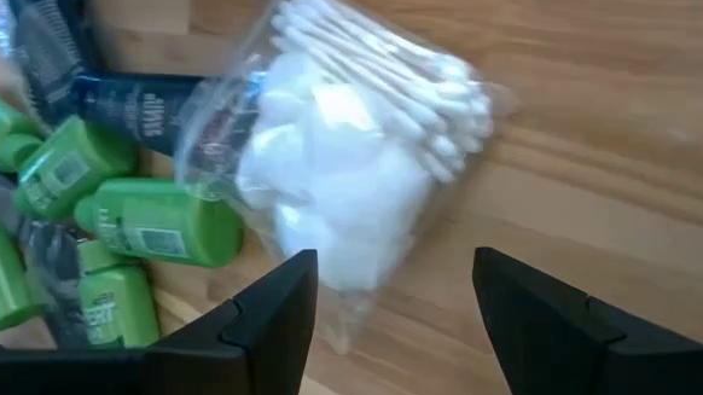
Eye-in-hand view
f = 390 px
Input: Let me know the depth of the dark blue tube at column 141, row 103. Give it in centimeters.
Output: 17.2cm, roughly.
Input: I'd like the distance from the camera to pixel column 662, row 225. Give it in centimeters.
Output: Looks like 9.9cm.
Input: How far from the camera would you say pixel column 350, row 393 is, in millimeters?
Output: Roughly 159mm from the viewpoint.
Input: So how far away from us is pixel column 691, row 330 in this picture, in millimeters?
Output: Maybe 99mm.
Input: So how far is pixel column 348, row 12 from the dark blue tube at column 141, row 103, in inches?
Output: It comes to 4.1in.
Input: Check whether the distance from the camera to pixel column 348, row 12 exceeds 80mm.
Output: Yes
